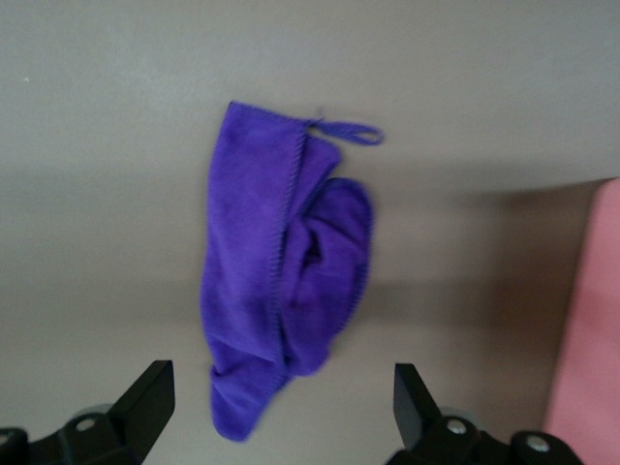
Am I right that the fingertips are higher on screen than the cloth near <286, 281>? no
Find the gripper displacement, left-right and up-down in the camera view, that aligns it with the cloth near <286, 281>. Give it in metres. left: 0.005 metres, up: 0.022 metres
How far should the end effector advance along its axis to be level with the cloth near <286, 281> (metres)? 0.074 metres
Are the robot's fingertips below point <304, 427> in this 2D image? no
